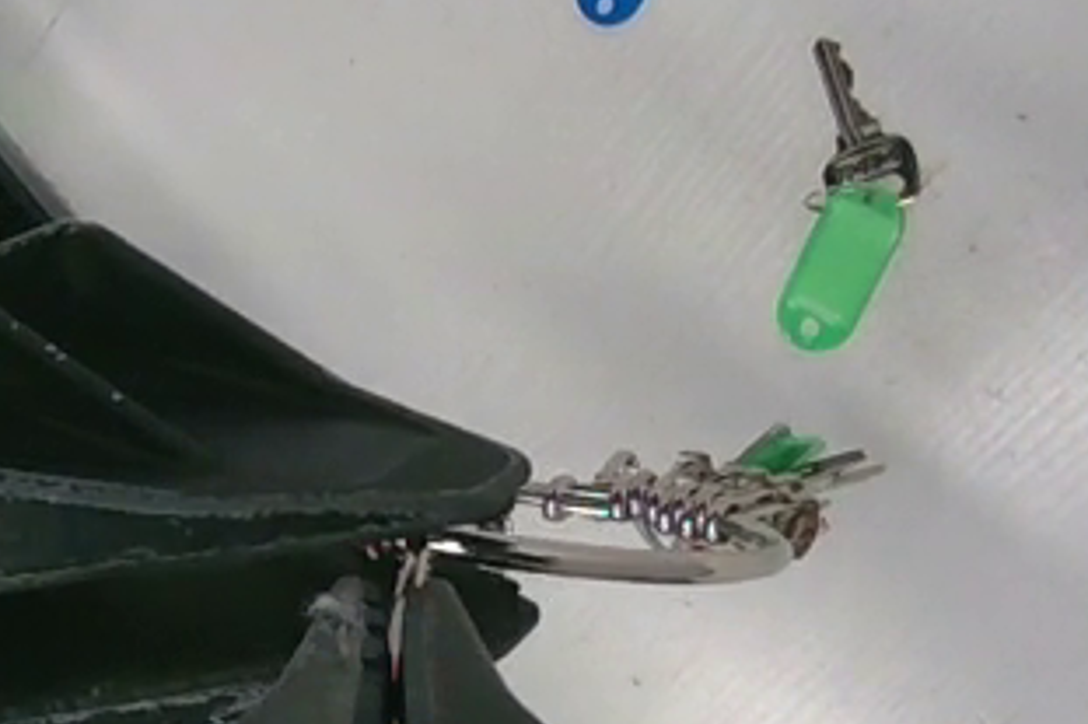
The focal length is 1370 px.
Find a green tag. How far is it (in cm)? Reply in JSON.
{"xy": [851, 243], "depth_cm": 37.2}
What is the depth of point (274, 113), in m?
0.480
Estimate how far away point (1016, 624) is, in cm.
35.5
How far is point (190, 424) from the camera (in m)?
0.170
